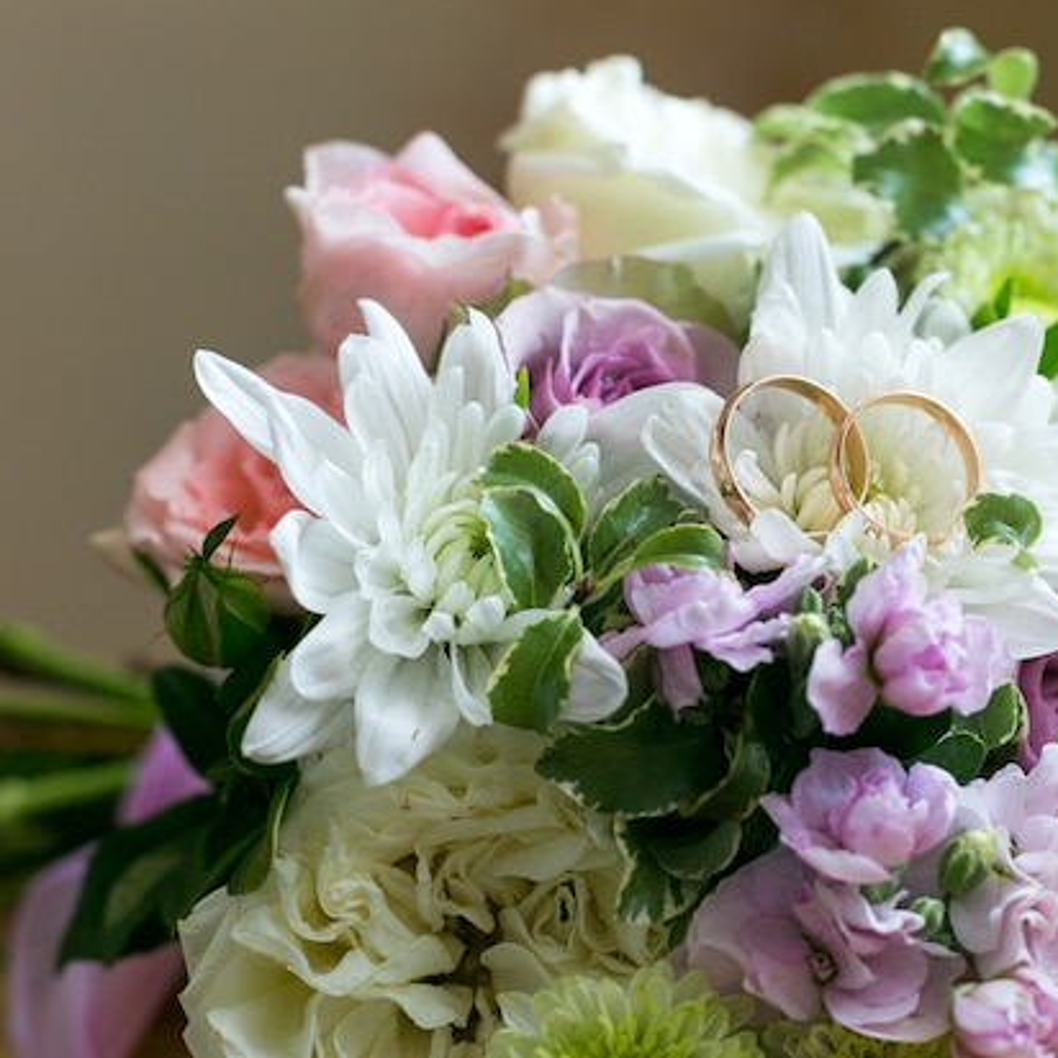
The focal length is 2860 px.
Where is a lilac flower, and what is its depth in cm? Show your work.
Pixel: (823, 951)
Endpoints: (699, 907), (946, 997)
Size in pixels = √((946 - 699)² + (997 - 907)²) = 263 px
Physical size ≈ 3.5 cm
Depth = focal length × physical size / size in pixels = 2860 × 3.5 / 263 = 38.1 cm
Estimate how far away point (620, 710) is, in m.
0.388
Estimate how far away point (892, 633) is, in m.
0.370
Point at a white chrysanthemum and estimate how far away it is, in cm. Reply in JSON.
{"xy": [894, 437], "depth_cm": 40.9}
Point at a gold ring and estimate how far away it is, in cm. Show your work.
Pixel: (858, 496)
Endpoints: (830, 468), (979, 458)
Size in pixels = √((979 - 830)² + (468 - 458)²) = 149 px
Physical size ≈ 2.1 cm
Depth = focal length × physical size / size in pixels = 2860 × 2.1 / 149 = 40.3 cm
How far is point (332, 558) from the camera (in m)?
0.387
